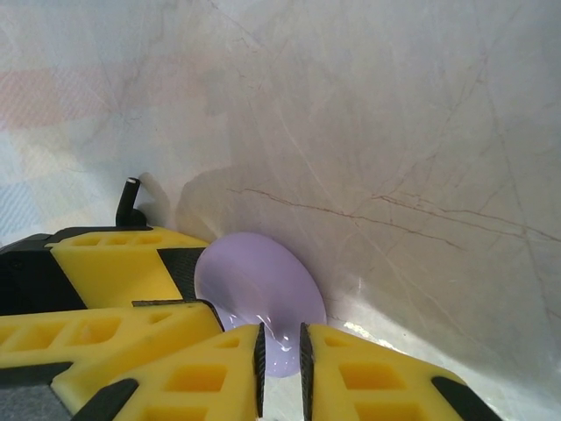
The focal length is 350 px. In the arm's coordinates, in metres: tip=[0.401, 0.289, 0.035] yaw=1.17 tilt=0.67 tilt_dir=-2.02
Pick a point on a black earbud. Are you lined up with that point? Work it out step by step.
Black earbud: pixel (129, 200)
Where the gripper would land, going straight down: (306, 317)
Gap right in the picture ≈ -0.101 m
Gap up in the picture ≈ 0.012 m
Picture right, in the arm's axes = (cos(yaw), sin(yaw)) = (cos(1.17), sin(1.17)) = (0.390, 0.921)
Picture up, in the arm's axes = (-sin(yaw), cos(yaw)) = (-0.921, 0.390)
Move = gap right × picture right + gap up × picture up = -0.101 × (0.390, 0.921) + 0.012 × (-0.921, 0.390) = (-0.050, -0.088) m
New position = tip + move = (0.401, 0.289) + (-0.050, -0.088) = (0.351, 0.201) m
Length of the move = √((-0.050)² + (-0.088)²) = 0.101 m
Lined up (within 0.02 m)? 0.101 ≥ 0.02, so no
